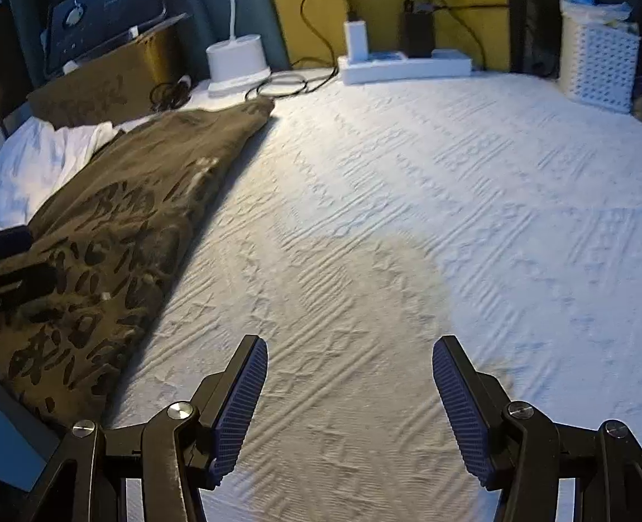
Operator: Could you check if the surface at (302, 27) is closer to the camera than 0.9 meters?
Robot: yes
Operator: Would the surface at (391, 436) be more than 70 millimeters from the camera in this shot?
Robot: yes
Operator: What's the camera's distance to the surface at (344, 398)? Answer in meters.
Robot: 0.150 meters or so.
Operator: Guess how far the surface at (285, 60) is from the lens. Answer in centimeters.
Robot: Estimated at 50.9 centimeters.
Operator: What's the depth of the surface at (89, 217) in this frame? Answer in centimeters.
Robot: It's 25.5 centimeters away.
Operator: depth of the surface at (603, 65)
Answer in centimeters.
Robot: Maybe 26.6 centimeters.
